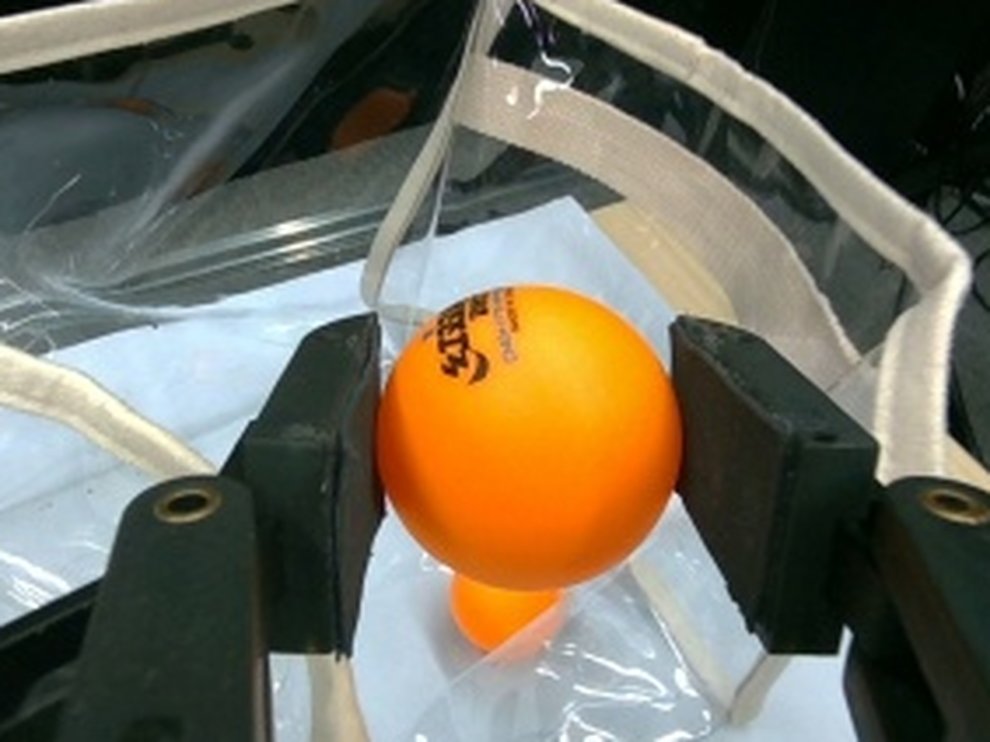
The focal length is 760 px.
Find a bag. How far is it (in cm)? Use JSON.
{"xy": [64, 201], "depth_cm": 20.6}
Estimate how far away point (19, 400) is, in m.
0.13
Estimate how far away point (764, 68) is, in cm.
143.1
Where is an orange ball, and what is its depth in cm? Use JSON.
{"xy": [529, 414], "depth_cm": 8.6}
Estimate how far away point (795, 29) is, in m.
1.35
